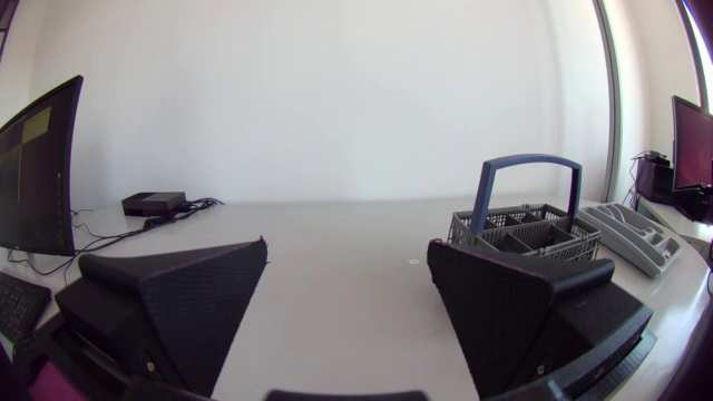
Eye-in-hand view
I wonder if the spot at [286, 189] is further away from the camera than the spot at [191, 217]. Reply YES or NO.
YES
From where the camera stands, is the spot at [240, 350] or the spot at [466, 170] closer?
the spot at [240, 350]
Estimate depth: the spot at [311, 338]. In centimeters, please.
26.6 cm
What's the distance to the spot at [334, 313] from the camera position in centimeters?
31.3 cm
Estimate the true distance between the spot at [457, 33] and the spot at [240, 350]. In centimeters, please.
99.2 cm
